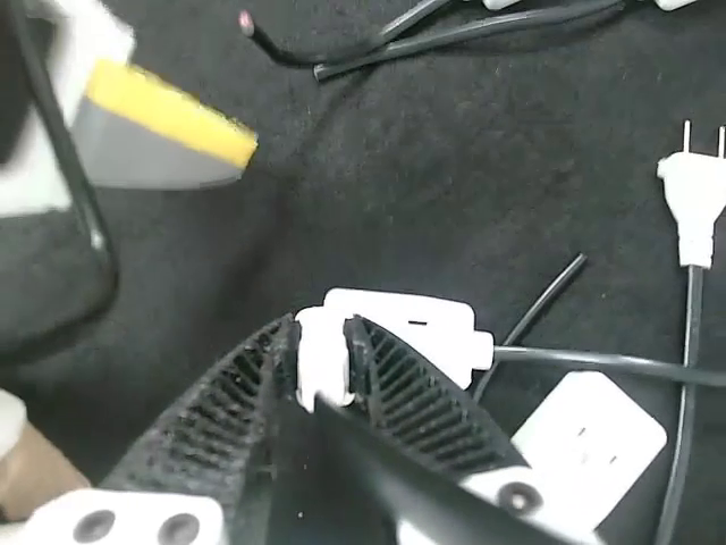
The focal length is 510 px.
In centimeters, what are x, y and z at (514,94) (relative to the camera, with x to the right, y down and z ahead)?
(6.1, -6.6, 20.1)

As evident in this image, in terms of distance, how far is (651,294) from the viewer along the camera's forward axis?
0.590 ft

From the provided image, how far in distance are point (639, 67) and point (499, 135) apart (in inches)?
2.43

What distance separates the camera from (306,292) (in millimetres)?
186

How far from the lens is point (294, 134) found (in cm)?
20.1

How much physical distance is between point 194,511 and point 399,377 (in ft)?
0.168

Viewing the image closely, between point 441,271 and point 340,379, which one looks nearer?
point 340,379

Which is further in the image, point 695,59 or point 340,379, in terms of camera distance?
point 695,59

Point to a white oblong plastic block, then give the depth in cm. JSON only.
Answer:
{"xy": [421, 335], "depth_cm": 16.0}

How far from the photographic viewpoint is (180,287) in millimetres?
189

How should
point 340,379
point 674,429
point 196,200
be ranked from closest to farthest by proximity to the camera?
point 340,379 → point 674,429 → point 196,200

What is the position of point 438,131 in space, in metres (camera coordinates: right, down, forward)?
(0.032, -0.051, 0.199)

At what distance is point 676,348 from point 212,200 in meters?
0.173

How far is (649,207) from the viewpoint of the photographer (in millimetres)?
187

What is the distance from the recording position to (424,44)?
0.677 ft

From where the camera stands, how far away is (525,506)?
0.076m

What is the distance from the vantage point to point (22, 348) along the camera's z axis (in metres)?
0.186

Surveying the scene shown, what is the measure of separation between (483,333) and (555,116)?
3.48 inches
